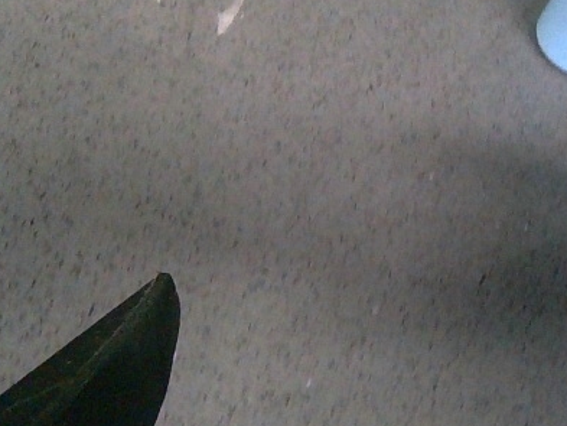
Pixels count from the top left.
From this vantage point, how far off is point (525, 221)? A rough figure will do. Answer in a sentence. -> From where the picture was taken, point (525, 221) is about 32 centimetres away.
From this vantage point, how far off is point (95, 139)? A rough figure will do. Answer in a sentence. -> From where the picture was taken, point (95, 139) is about 30 centimetres away.
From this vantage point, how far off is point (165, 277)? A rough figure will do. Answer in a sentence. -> From where the picture was taken, point (165, 277) is about 10 centimetres away.
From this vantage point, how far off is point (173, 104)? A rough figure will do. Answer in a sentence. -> From where the picture was taken, point (173, 104) is about 31 centimetres away.
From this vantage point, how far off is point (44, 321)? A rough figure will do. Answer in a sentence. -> From where the picture was taken, point (44, 321) is about 26 centimetres away.
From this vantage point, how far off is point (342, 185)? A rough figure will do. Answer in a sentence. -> From where the picture was taken, point (342, 185) is about 31 centimetres away.
